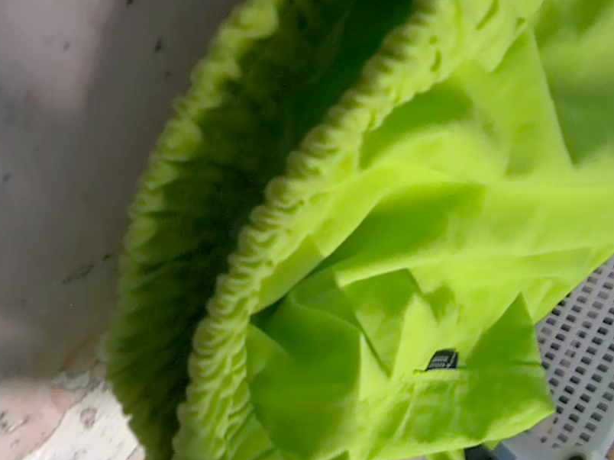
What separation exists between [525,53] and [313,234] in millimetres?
79

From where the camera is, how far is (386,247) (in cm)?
15.1

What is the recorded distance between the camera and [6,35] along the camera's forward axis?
6.6 centimetres

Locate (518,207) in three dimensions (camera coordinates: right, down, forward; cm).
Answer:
(6.3, -0.6, 18.3)

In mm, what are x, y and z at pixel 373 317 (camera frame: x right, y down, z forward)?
(17, 24, 156)

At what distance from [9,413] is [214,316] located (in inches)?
1.89

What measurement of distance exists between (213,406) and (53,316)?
0.118ft

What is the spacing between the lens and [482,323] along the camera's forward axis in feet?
0.960

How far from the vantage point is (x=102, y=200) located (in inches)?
3.65

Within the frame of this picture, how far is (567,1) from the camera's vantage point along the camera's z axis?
19.3 centimetres

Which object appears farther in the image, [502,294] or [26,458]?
[502,294]

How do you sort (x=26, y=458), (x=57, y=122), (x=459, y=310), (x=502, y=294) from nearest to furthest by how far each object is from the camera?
(x=57, y=122)
(x=26, y=458)
(x=459, y=310)
(x=502, y=294)

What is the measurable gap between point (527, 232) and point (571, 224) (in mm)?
27

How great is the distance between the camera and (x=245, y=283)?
9.0 cm

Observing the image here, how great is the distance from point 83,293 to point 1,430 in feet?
0.103

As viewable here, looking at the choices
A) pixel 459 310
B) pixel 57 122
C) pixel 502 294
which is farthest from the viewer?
pixel 502 294

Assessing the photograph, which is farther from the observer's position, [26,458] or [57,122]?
[26,458]

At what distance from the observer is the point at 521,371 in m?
0.313

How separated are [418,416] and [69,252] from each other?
0.742ft

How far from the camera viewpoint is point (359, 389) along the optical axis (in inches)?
5.57

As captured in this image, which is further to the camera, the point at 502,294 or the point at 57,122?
the point at 502,294

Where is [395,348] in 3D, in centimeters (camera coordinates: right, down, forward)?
(2.3, 3.3, 16.1)

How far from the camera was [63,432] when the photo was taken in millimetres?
109
